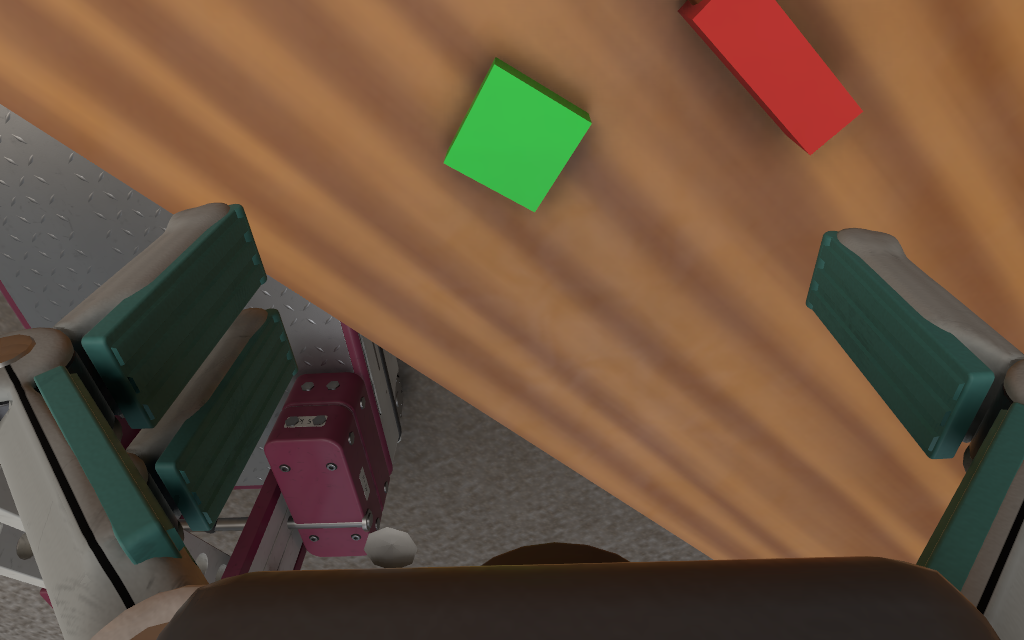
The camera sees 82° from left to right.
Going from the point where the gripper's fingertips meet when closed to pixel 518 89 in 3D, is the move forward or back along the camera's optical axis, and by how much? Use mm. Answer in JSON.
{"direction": "forward", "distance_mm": 95}

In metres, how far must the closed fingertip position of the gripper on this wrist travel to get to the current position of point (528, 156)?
0.124

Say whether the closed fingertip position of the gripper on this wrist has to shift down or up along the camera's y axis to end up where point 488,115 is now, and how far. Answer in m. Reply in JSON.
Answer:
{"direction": "up", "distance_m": 0.072}

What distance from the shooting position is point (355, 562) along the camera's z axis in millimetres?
1715

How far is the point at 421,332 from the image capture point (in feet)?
1.020

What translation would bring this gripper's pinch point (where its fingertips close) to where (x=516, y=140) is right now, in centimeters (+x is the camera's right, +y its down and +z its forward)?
(-0.4, -6.4, 10.6)

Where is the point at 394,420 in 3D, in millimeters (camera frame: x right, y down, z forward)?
(-236, 202, 1184)

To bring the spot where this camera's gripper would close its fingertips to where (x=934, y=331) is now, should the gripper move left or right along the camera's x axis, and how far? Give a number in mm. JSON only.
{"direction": "right", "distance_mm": 61}

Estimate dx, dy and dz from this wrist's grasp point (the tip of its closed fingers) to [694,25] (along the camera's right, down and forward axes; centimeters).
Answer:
(5.9, -9.6, 7.9)

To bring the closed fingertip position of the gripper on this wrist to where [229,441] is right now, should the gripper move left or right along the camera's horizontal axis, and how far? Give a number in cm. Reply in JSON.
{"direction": "left", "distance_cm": 6.0}

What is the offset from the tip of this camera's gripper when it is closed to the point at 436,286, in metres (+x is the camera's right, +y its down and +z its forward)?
(-0.044, -0.008, 0.162)

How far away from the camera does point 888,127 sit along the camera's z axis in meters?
0.247

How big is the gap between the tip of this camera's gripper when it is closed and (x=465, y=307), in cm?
17.2

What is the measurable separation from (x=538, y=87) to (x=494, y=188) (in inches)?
1.72

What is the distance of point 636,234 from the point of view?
0.277m

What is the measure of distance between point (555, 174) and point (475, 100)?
1.73 inches

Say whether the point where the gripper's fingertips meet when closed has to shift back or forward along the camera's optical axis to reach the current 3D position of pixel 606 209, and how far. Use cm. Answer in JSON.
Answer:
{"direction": "forward", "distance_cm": 13.8}

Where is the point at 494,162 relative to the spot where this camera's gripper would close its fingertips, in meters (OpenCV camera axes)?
(-0.013, -0.056, 0.111)

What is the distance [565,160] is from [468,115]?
0.043 metres

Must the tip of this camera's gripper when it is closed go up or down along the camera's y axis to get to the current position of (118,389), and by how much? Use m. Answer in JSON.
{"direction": "down", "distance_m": 0.019}
